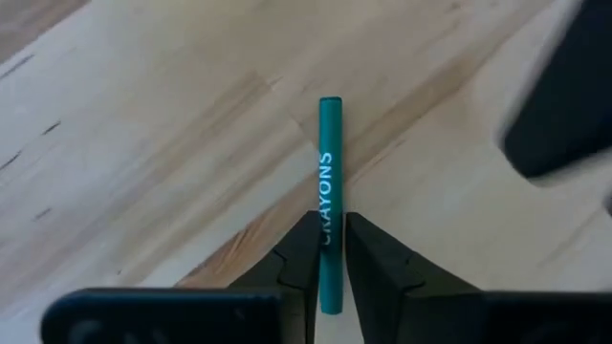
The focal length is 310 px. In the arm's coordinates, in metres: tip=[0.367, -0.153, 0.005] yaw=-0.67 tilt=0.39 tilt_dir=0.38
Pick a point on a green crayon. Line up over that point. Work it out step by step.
Green crayon: pixel (329, 172)
Spot straight below the gripper: (335, 227)
Offset right in the picture ≈ -0.003 m
Offset up in the picture ≈ 0.020 m
Picture right, in the arm's axes = (cos(yaw), sin(yaw)) = (cos(-0.67), sin(-0.67)) = (0.784, -0.621)
Picture up, in the arm's axes = (-sin(yaw), cos(yaw)) = (0.621, 0.784)
Move = offset right × picture right + offset up × picture up = -0.003 × (0.784, -0.621) + 0.020 × (0.621, 0.784) = (0.010, 0.018) m
Goal = tip + move = (0.367, -0.153) + (0.010, 0.018) = (0.377, -0.135) m
Distance to move = √(0.010² + 0.018²) = 0.021 m
Lined up before moving (within 0.02 m)? 0.021 ≥ 0.02, so no
